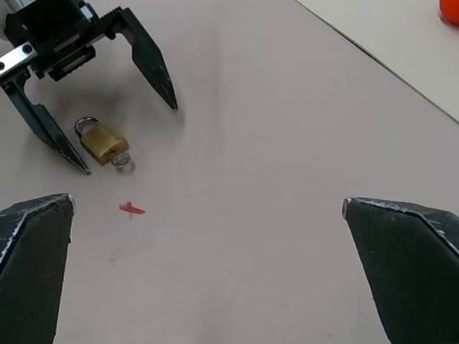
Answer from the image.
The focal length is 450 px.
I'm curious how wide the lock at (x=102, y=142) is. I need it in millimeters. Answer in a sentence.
The estimated width of the lock at (x=102, y=142) is 23 mm.
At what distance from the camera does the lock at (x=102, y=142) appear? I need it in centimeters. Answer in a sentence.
The lock at (x=102, y=142) is at a depth of 27.6 cm.
